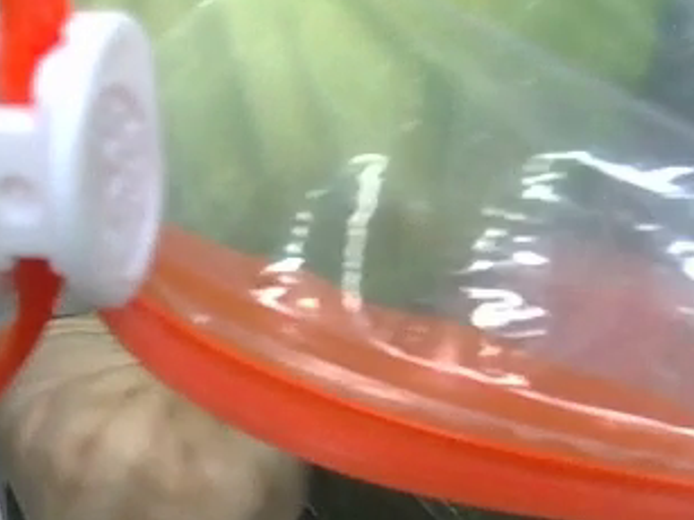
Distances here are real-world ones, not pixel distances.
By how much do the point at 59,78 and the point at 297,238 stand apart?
102 mm

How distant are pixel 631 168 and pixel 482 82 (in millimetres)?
36

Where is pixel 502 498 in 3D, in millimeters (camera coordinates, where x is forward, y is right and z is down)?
(108, 16, 25)

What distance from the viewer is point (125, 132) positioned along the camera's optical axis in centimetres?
9.1

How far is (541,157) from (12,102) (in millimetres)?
137

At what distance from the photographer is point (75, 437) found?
0.385 ft

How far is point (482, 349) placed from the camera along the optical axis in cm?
19.3

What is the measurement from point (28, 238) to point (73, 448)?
0.136ft

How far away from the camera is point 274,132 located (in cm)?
18.1

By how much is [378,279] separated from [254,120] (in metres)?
0.038

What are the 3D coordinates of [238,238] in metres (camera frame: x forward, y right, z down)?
(0.180, -0.020, -0.004)

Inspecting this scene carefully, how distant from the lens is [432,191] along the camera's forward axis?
194 mm

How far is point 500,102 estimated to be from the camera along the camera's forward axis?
20.1 cm

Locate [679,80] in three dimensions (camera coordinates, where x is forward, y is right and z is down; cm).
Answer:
(21.8, 6.6, -3.6)

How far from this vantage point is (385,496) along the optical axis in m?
0.115

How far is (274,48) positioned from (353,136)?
0.022 meters

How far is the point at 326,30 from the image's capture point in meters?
0.185

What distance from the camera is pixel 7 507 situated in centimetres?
17.3
